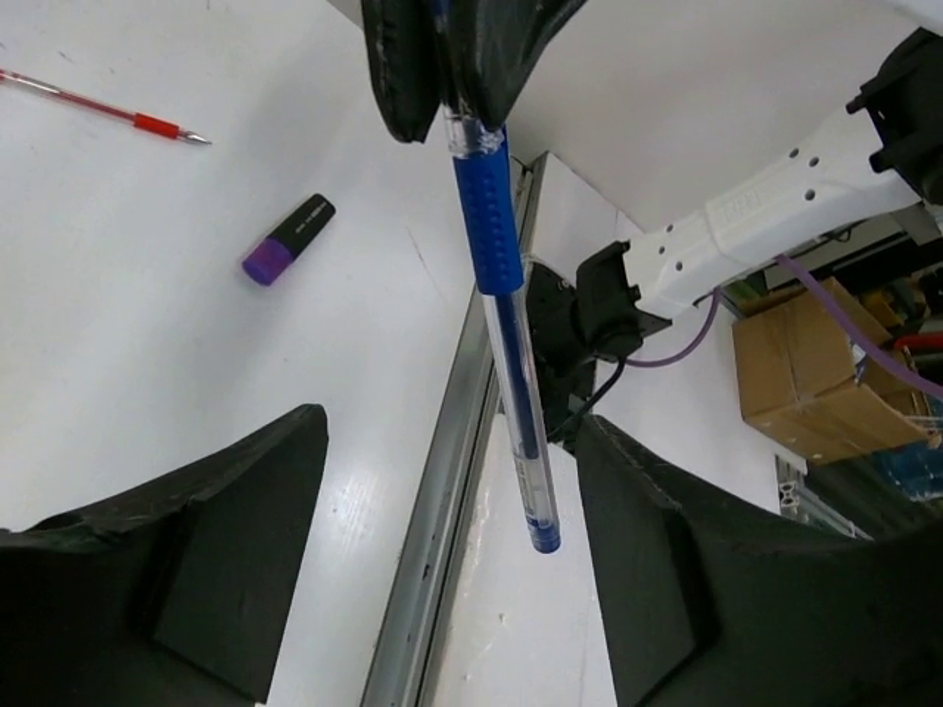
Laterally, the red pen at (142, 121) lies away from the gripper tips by 9.5 inches to the left.
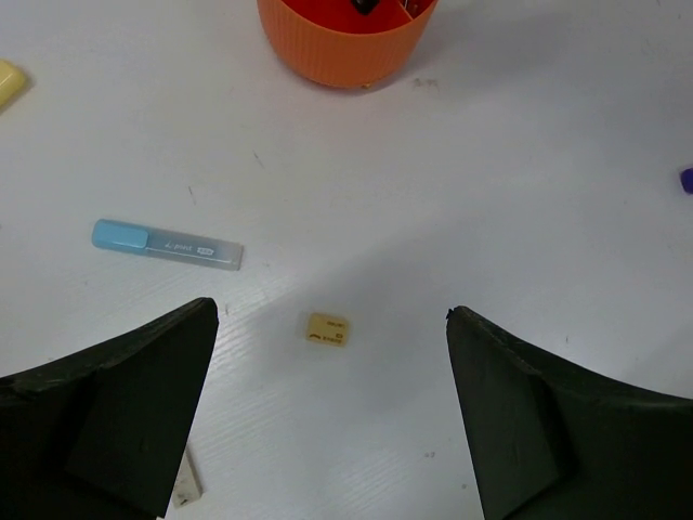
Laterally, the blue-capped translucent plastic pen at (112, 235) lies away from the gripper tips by 7.1 inches to the left.
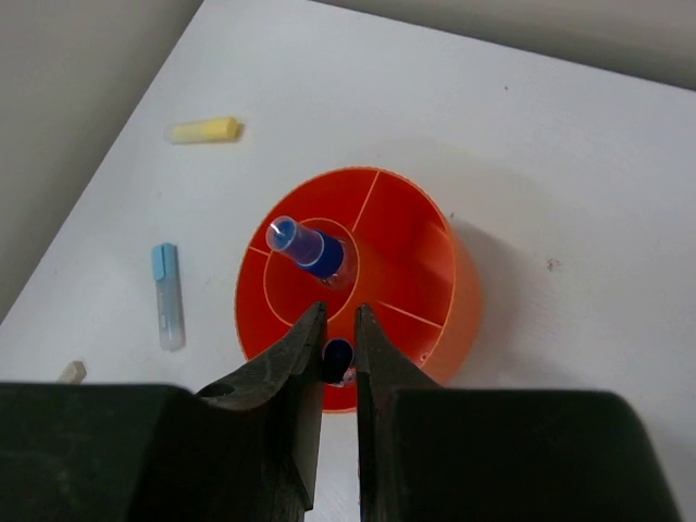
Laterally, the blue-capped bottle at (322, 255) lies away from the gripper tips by 0.5 inches to the left.
